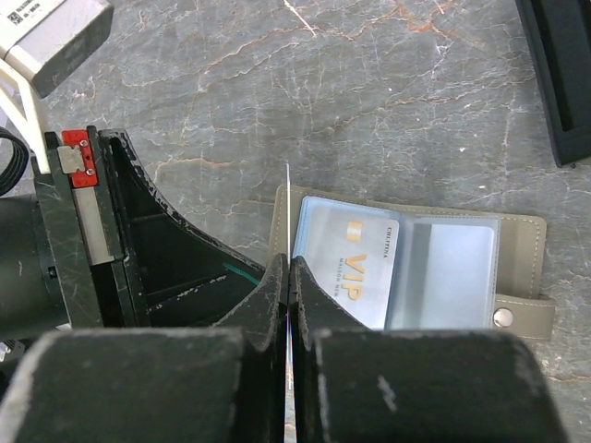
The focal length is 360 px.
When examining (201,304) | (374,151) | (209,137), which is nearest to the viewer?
(201,304)

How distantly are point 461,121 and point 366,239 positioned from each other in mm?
94

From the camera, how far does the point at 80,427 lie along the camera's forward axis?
0.097 ft

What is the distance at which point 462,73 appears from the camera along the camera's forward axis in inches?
8.82

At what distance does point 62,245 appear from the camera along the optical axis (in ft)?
0.410

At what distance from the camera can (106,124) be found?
36.3cm

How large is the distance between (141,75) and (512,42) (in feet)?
1.021

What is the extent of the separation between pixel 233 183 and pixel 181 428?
267mm

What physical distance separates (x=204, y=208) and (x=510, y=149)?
221mm

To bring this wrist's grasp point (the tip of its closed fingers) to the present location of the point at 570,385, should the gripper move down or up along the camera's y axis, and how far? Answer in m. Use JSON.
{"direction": "down", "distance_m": 0.067}

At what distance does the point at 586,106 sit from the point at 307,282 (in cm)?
15.5

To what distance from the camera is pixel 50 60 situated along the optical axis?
126mm

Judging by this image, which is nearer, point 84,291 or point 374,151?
point 84,291

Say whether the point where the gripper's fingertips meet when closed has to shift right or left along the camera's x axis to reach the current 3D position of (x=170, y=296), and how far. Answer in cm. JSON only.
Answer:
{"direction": "left", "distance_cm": 5.5}

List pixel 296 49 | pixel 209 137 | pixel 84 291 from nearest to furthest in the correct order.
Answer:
pixel 84 291 < pixel 296 49 < pixel 209 137

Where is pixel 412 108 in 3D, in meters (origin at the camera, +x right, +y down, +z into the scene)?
(0.077, -0.075, 0.235)

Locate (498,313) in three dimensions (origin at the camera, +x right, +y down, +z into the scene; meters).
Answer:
(0.112, 0.050, 0.197)

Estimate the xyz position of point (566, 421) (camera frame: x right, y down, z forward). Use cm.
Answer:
(14.0, 10.2, 18.5)

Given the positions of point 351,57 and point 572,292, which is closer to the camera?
point 572,292

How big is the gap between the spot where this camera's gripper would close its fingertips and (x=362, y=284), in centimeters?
7.8

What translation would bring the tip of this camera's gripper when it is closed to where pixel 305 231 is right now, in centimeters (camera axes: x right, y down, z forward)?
(0.9, -1.3, 6.3)

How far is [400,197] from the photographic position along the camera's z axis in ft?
0.762

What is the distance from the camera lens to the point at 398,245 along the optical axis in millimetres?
222

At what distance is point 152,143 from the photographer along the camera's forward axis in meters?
0.332

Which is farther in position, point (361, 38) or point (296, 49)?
point (296, 49)

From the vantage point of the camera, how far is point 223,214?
0.290 meters

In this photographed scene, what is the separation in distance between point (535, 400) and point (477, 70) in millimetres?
237
